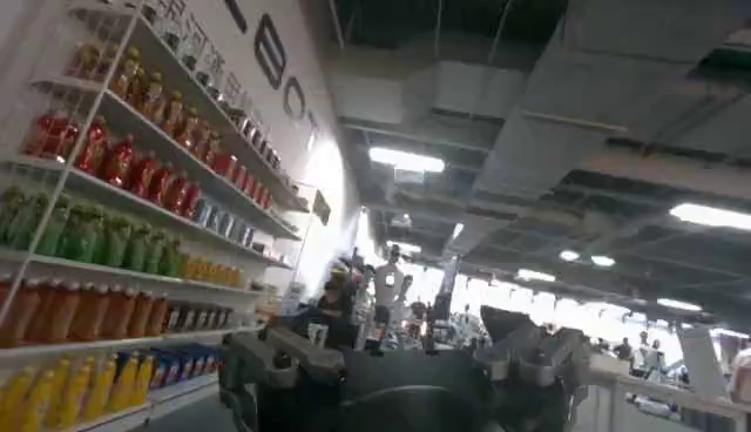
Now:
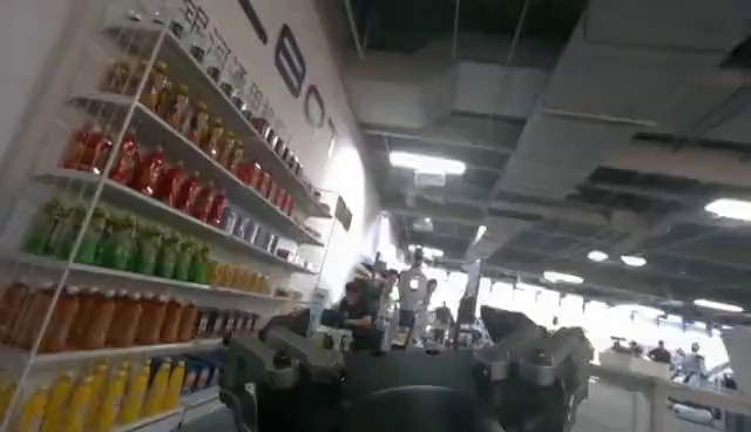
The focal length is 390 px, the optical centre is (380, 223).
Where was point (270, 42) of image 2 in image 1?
[249, 32]
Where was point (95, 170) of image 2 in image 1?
[59, 158]
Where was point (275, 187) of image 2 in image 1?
[251, 180]
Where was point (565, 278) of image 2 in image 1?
[537, 276]
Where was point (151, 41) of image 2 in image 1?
[122, 26]
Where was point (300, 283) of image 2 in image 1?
[276, 277]
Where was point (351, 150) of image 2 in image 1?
[331, 144]
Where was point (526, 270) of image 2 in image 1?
[500, 268]
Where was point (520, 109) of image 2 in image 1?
[499, 110]
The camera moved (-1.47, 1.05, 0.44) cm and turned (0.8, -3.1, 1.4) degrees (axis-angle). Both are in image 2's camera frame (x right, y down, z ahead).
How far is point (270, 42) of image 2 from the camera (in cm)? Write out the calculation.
Match in image 1: (249, 32)
Lens distortion: small
Without the rotation = (249, 32) rotated by (-0.8, 3.1, -1.4) degrees = (268, 45)
Parallax in y = 45 - 42 = 3 px, too small to triangulate
Depth by eye: about 300.9 cm
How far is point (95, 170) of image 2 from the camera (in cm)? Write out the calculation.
Match in image 1: (59, 158)
Lens distortion: small
Without the rotation = (59, 158) rotated by (-0.8, 3.1, -1.4) degrees = (92, 173)
Parallax in x = 92 - 95 = -3 px, too small to triangulate
Depth by eye: about 139.1 cm
